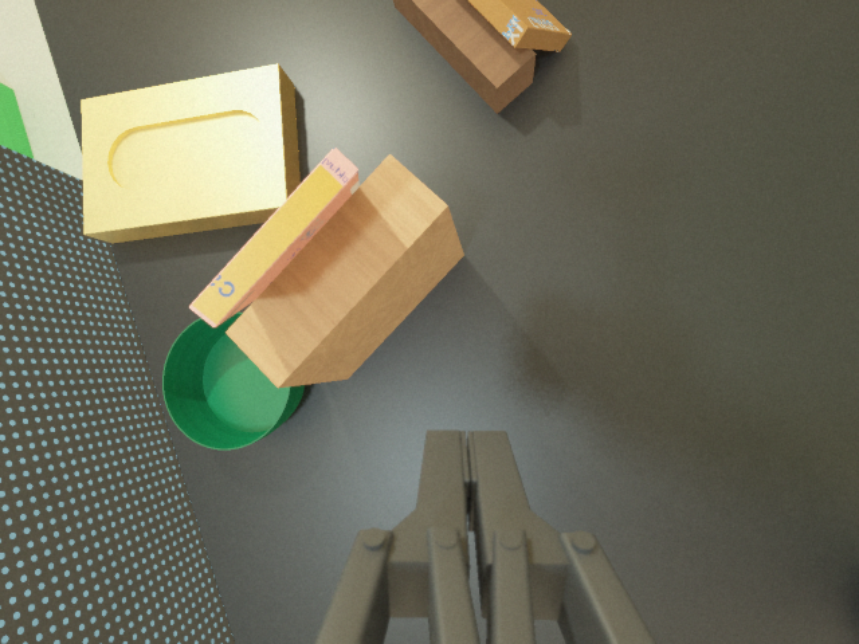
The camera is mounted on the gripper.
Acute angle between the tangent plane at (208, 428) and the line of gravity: 10 deg
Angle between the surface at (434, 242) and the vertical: 0 deg
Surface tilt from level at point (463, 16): 0 deg
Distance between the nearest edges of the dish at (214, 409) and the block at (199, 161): 7.8 cm
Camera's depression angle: 81 deg
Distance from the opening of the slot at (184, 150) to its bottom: 0.4 cm
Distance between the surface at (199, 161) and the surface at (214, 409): 20.2 cm
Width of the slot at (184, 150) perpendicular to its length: 5.4 cm
